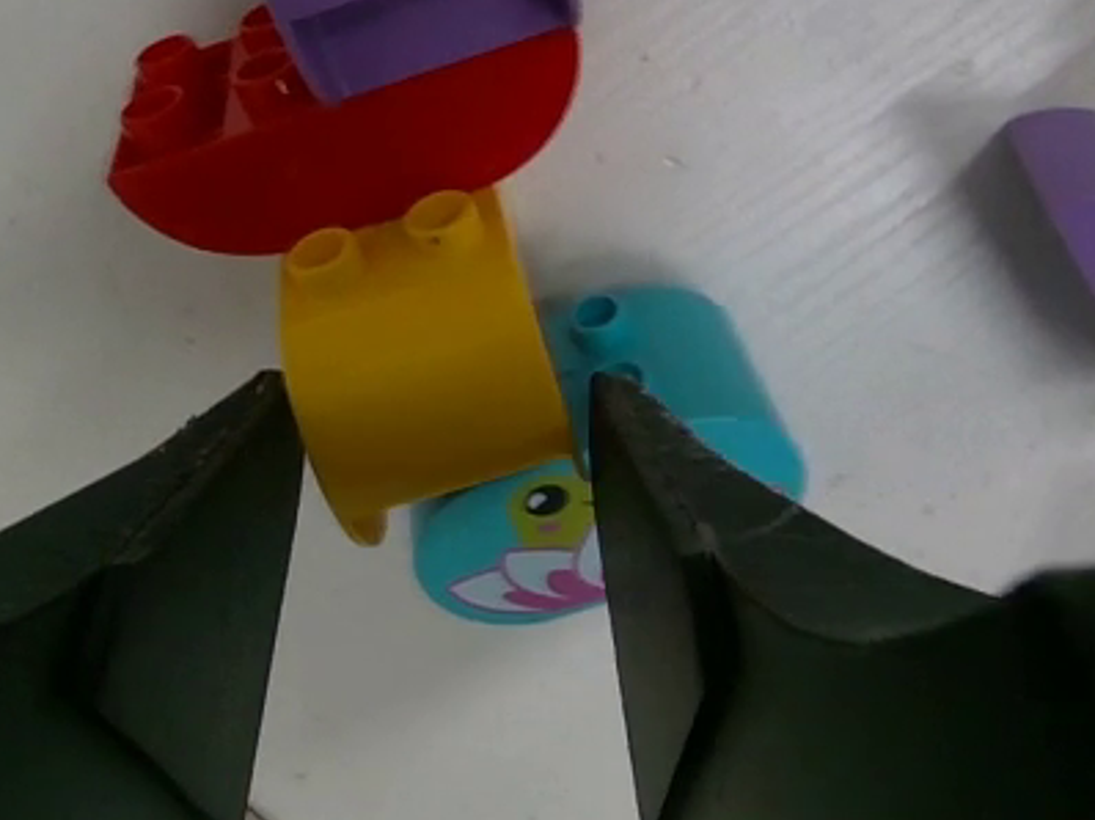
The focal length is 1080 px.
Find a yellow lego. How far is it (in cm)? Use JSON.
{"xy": [422, 378], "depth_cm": 13.0}
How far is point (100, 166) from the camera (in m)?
0.18
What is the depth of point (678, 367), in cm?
16.3
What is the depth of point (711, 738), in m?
0.07
